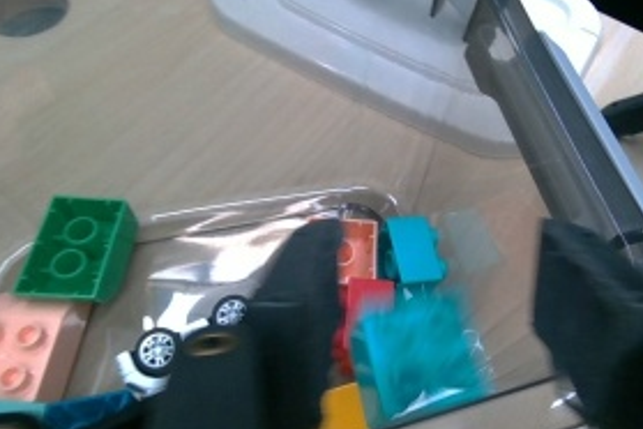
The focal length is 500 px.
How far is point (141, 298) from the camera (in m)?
0.231
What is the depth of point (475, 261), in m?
0.260
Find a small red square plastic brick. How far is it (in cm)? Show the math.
Position in the image: (17, 356)
Opposite edges: (12, 398), (23, 302)
Apparent span = √((23 − 12)² + (398 − 302)²) = 97 px
Physical span ≈ 3.8 cm
Depth = focal length × physical span ÷ apparent span = 500 × 3.8 ÷ 97 = 19.6 cm
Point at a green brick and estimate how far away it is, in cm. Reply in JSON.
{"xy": [74, 268], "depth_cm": 21.1}
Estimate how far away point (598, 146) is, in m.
0.136
